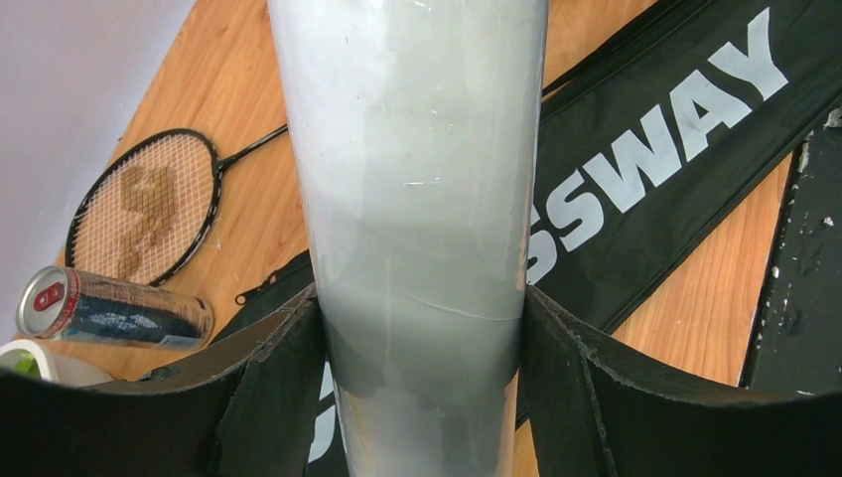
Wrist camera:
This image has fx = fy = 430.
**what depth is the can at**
~0.307m.

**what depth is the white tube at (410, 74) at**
~0.077m.

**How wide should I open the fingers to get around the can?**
~0.050m.

